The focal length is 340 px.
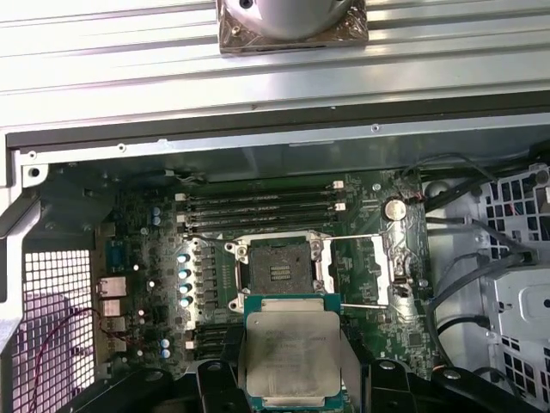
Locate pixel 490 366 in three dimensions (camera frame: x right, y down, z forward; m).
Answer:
(0.212, 0.153, 0.329)

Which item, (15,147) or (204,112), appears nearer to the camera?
(15,147)

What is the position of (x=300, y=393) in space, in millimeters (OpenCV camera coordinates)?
(13, 84, 155)

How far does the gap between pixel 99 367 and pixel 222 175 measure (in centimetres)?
20.0

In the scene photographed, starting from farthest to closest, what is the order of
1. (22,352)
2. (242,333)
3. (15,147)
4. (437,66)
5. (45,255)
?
1. (437,66)
2. (45,255)
3. (22,352)
4. (15,147)
5. (242,333)

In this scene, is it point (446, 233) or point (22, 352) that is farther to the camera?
point (446, 233)

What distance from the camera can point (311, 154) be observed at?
0.251 meters

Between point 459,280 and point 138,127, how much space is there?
260 mm

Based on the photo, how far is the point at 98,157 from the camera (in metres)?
0.185

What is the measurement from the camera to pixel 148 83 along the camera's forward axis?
0.367 metres

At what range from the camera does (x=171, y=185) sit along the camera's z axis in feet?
1.084

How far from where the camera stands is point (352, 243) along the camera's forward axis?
32.6 cm

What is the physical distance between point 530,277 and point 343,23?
29.0cm

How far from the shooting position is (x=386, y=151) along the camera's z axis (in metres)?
0.249

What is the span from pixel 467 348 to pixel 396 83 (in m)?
0.277

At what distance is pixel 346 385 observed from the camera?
0.138 meters

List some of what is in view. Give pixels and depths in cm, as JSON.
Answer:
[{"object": "cpu cover", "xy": [382, 282], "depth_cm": 32.2}]

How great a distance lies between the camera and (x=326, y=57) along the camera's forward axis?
0.365 metres
